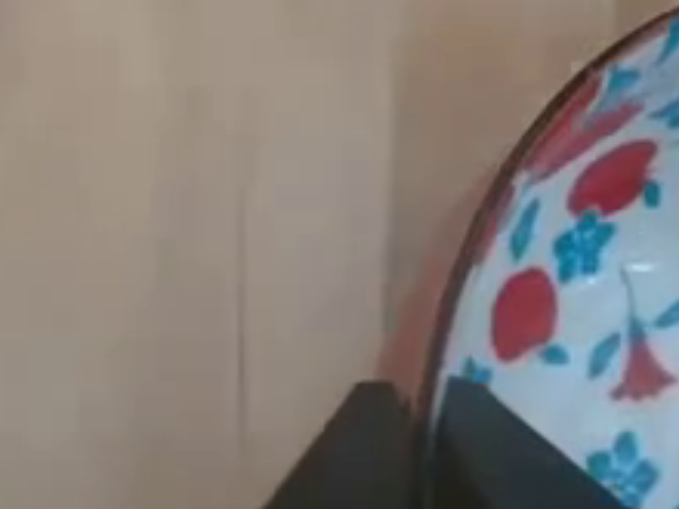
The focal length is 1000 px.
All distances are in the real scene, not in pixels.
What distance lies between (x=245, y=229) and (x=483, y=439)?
0.109 m

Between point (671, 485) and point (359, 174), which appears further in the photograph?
point (359, 174)

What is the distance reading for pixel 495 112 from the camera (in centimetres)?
20.3

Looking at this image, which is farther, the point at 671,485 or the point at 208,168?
the point at 208,168

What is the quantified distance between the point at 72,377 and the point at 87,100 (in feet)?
0.180

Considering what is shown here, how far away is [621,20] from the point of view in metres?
0.212

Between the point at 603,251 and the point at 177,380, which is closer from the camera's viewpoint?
the point at 603,251

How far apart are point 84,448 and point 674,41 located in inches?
4.65

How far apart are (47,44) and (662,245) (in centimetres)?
12.3

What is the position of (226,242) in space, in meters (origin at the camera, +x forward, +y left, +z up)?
(0.191, 0.021, 0.002)

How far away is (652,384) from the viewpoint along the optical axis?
0.154m

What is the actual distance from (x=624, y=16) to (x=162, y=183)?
103mm

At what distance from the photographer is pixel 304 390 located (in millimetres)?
184

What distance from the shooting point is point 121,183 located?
192mm

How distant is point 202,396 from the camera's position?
0.598 feet

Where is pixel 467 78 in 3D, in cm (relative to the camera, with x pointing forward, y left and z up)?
(20.5, -2.6, 3.6)

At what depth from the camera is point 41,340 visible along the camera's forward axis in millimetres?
183

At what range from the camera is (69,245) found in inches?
7.40

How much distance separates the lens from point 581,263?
5.84 inches

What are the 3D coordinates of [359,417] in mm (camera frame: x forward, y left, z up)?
(93, -2, -15)
